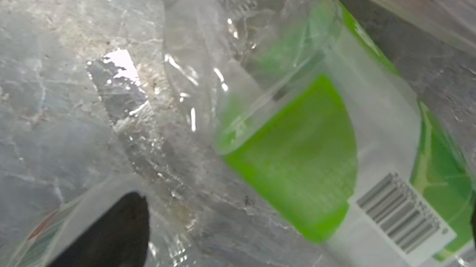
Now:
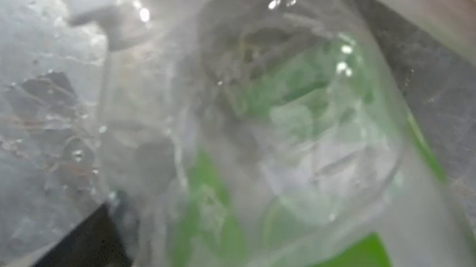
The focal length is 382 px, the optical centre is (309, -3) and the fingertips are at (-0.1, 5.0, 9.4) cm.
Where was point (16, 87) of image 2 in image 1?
[95, 62]
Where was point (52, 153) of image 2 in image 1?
[115, 113]
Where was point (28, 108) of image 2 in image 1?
[101, 78]
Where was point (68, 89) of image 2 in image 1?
[127, 64]
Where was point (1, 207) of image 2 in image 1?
[77, 160]
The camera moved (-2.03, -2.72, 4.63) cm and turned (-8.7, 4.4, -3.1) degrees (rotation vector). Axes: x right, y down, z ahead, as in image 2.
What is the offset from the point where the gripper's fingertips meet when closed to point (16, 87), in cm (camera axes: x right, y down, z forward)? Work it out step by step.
In image 1: (95, 62)
Lens distortion: small
With the camera's turn undone = (95, 62) rotated by (8.7, -4.4, 3.1) degrees = (56, -8)
Disparity in y = -8 - 87 = -95 px
Pixels from centre = -8 - (-3) = -5 px
Depth = (focal length * move down - pixels from centre * move ahead) / disparity = (382 * (-2.72) - (-5) * 4.63) / (-95) = (-1039.04 - (-23.15)) / (-95) = -1015.89 / (-95) = 10.7 cm
Right of the camera = (x - centre x) * depth / focal length = (16 - 309) * 10.7 / 382 = -8.2 cm
Down from the camera = (y - centre y) * depth / focal length = (87 - (-3)) * 10.7 / 382 = 2.5 cm
From the fingertips = (right, down, depth) - fingertips = (-8.2, 2.5, 10.7) - (-0.1, 5.0, 9.4) = (-8.1, -2.5, 1.3) cm
Would the fingertips close on that exact spot? no
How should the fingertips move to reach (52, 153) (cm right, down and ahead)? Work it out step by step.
In image 1: (115, 113)
Lens distortion: small
With the camera's turn undone = (115, 113) rotated by (8.7, -4.4, 3.1) degrees = (79, 44)
Disparity in y = 44 - 153 = -109 px
Pixels from centre = 44 - (-3) = 47 px
Depth = (focal length * move down - pixels from centre * move ahead) / disparity = (382 * (-2.72) - 47 * 4.63) / (-109) = (-1039.04 - 217.61) / (-109) = -1256.65 / (-109) = 11.5 cm
Right of the camera ~ -7.7 cm
Down from the camera ~ 4.5 cm
From the fingertips = (right, down, depth) - fingertips = (-7.7, 4.5, 11.5) - (-0.1, 5.0, 9.4) = (-7.6, -0.5, 2.1) cm
Would the fingertips close on that exact spot? no
